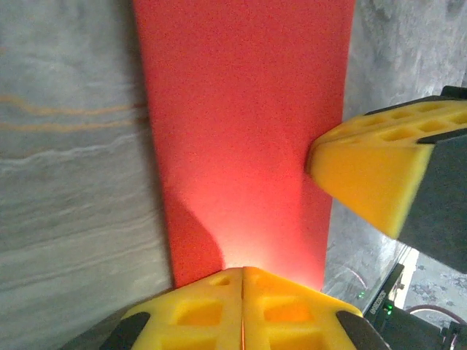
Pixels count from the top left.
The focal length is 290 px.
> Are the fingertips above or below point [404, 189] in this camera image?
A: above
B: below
B
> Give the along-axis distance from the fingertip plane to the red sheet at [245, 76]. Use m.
0.012 m
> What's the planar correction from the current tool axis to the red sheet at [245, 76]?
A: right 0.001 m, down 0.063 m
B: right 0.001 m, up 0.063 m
B
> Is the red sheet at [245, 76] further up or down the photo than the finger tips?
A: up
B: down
A
